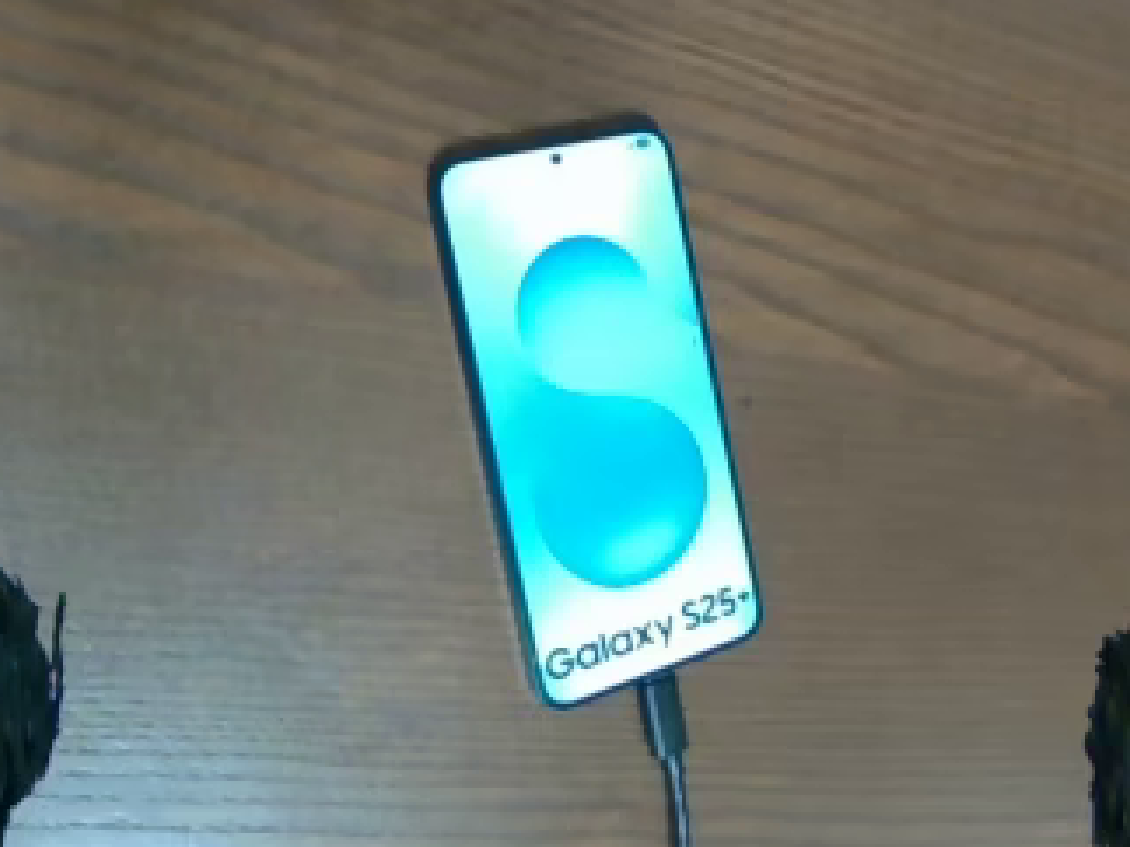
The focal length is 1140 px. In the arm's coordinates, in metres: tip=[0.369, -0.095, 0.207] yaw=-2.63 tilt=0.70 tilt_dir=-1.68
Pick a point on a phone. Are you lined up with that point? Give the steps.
Phone: pixel (558, 215)
Spot straight below the gripper: (193, 488)
Gap right in the image ~ 0.094 m
Gap up in the image ~ 0.075 m
Image right, in the arm's axes = (cos(yaw), sin(yaw)) = (cos(-2.63), sin(-2.63)) = (-0.872, -0.490)
Image up, in the arm's axes = (-sin(yaw), cos(yaw)) = (0.490, -0.872)
Move = gap right * image right + gap up * image up = 0.094 * (-0.872, -0.490) + 0.075 * (0.490, -0.872) = (-0.045, -0.111) m
Target = tip + move = (0.369, -0.095) + (-0.045, -0.111) = (0.324, -0.206) m
Distance to move = sqrt((-0.045)**2 + (-0.111)**2) = 0.120 m
Lined up (within 0.02 m)? 0.120 >= 0.02, so no
